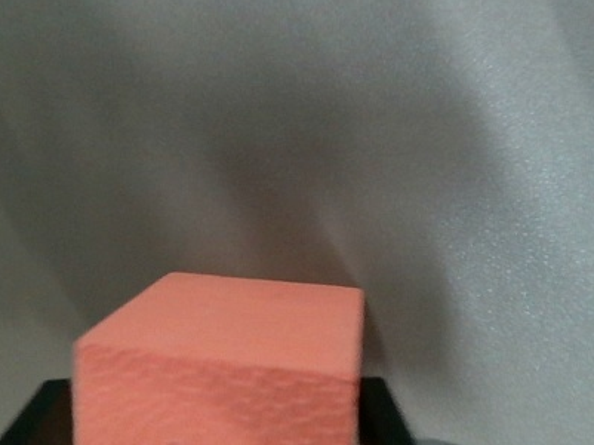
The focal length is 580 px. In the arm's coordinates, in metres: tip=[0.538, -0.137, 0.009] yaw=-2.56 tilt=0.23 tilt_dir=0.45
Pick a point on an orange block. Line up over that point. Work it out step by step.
Orange block: at (215, 387)
Spot straight below the gripper: (216, 395)
Error right in the image ≈ 0.014 m
Error up in the image ≈ 0.025 m
Image right, in the arm's axes = (cos(yaw), sin(yaw)) = (cos(-2.56), sin(-2.56)) = (-0.836, -0.549)
Image up, in the arm's axes = (-sin(yaw), cos(yaw)) = (0.549, -0.836)
Move = error right × image right + error up × image up = 0.014 × (-0.836, -0.549) + 0.025 × (0.549, -0.836) = (0.002, -0.029) m
Target = tip + move = (0.538, -0.137) + (0.002, -0.029) = (0.540, -0.166) m
Distance to move = √(0.002² + (-0.029)²) = 0.029 m
Lined up before moving (within 0.02 m)? 0.029 ≥ 0.02, so no
